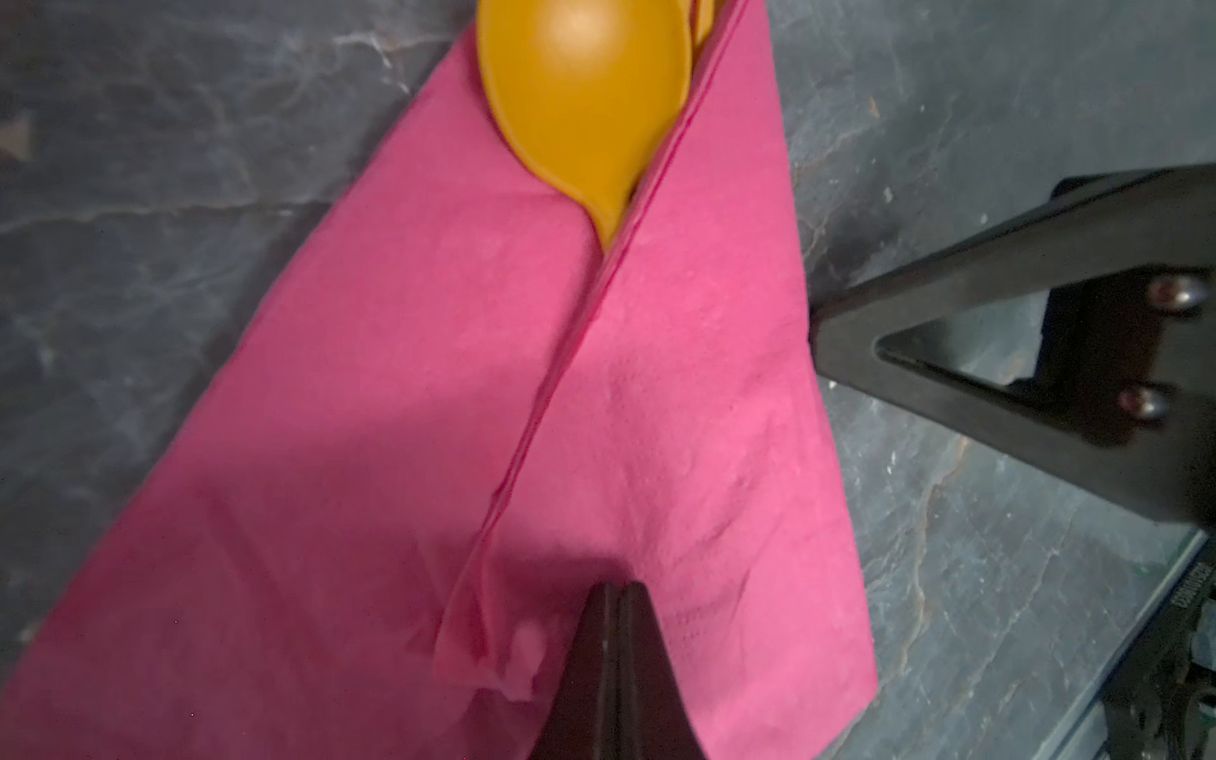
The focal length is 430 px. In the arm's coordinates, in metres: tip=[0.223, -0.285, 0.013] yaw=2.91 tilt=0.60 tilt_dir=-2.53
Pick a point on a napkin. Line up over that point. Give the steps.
Napkin: at (496, 418)
Where the gripper would land: (612, 613)
Offset right in the picture ≈ -0.024 m
Offset up in the picture ≈ 0.043 m
Picture right, in the arm's axes = (cos(yaw), sin(yaw)) = (cos(2.91), sin(2.91)) = (-0.973, 0.230)
Picture up, in the arm's axes = (-sin(yaw), cos(yaw)) = (-0.230, -0.973)
Move = offset right · picture right + offset up · picture up = -0.024 · (-0.973, 0.230) + 0.043 · (-0.230, -0.973) = (0.013, -0.047) m
Target = tip + move = (0.223, -0.285) + (0.013, -0.047) = (0.236, -0.332) m
Distance to move = √(0.013² + (-0.047)²) = 0.049 m
Lined up before moving (within 0.02 m)? 0.049 ≥ 0.02, so no
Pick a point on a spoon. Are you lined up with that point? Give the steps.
Spoon: at (584, 64)
Where the gripper would land: (612, 613)
Offset right in the picture ≈ -0.009 m
Offset up in the picture ≈ 0.104 m
Picture right, in the arm's axes = (cos(yaw), sin(yaw)) = (cos(2.91), sin(2.91)) = (-0.973, 0.230)
Picture up, in the arm's axes = (-sin(yaw), cos(yaw)) = (-0.230, -0.973)
Move = offset right · picture right + offset up · picture up = -0.009 · (-0.973, 0.230) + 0.104 · (-0.230, -0.973) = (-0.015, -0.103) m
Target = tip + move = (0.223, -0.285) + (-0.015, -0.103) = (0.208, -0.388) m
Distance to move = √((-0.015)² + (-0.103)²) = 0.104 m
Lined up (within 0.02 m)? 0.104 ≥ 0.02, so no
